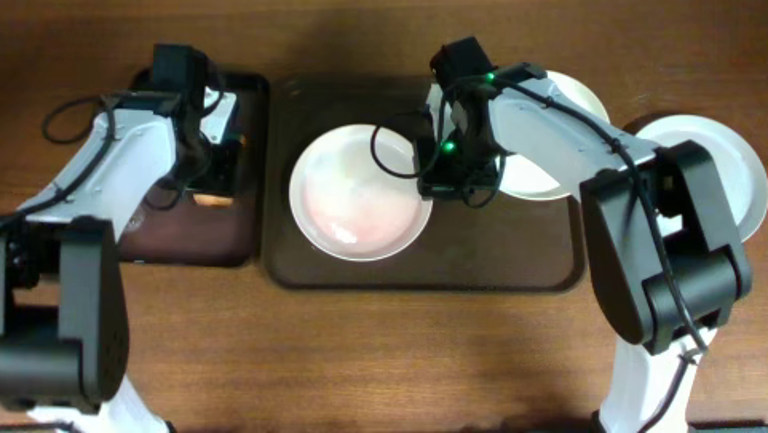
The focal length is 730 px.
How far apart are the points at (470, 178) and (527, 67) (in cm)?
17.3
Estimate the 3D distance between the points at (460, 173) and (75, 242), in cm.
46.5
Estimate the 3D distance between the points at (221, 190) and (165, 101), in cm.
19.1
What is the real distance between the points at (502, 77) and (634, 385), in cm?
29.6
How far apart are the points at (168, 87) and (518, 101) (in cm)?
34.5
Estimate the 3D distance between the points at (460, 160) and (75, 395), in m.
0.469
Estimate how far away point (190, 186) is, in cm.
83.4
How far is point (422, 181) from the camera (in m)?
0.833
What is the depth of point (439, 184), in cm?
83.5
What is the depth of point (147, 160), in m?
0.610
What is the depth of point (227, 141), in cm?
84.6
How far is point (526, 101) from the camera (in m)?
0.649
